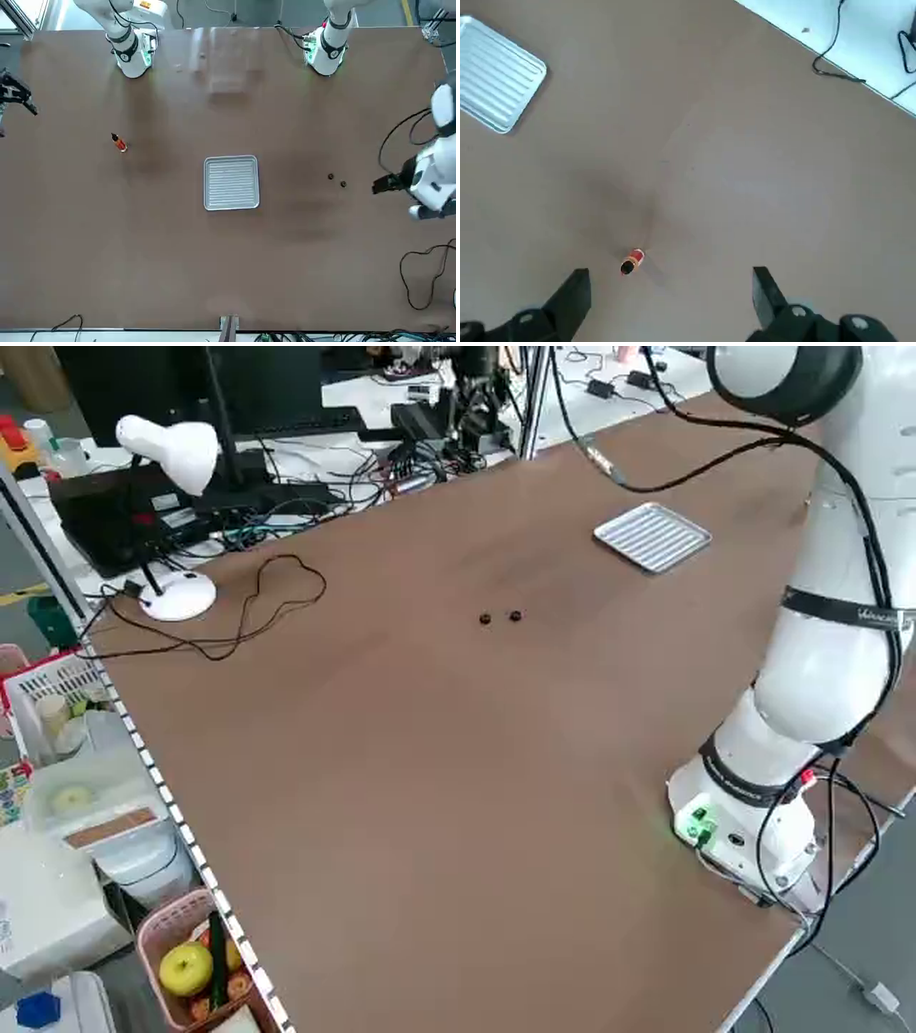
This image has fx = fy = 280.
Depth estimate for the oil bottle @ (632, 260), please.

55 centimeters.

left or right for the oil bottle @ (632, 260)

Left.

